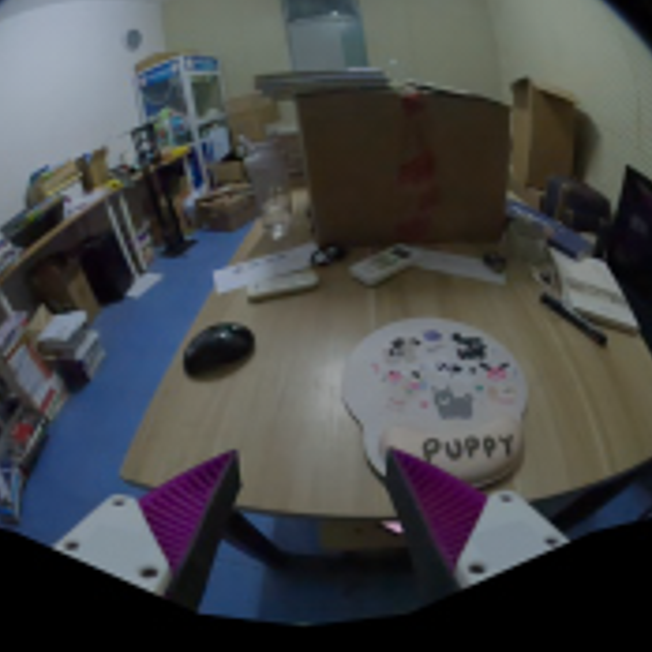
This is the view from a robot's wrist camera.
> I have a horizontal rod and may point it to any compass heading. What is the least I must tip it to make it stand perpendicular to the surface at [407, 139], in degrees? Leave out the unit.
1
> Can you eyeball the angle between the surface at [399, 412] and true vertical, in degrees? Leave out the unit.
88
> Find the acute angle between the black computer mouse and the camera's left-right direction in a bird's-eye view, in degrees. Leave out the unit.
28
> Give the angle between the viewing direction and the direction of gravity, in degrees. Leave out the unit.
51
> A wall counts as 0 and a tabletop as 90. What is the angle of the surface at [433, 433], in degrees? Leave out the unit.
62
